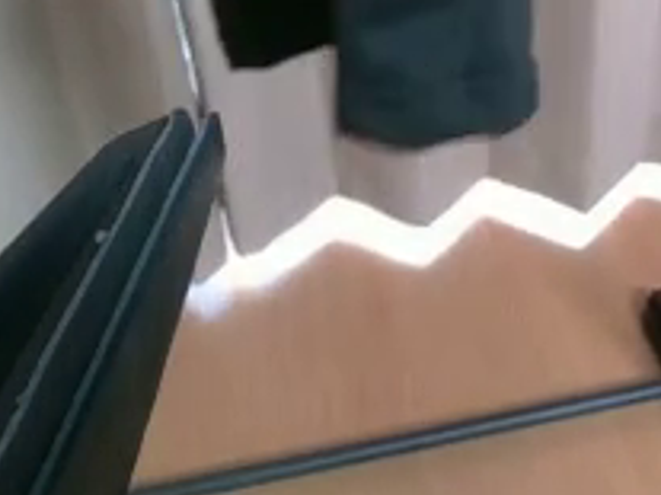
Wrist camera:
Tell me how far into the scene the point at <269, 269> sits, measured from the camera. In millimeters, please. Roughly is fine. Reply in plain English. That's 1259 mm.
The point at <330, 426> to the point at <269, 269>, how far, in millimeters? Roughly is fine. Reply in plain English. roughly 236 mm
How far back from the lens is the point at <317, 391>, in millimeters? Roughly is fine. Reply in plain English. 1131 mm.
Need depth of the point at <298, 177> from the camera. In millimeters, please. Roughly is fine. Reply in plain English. Looks like 1209 mm.
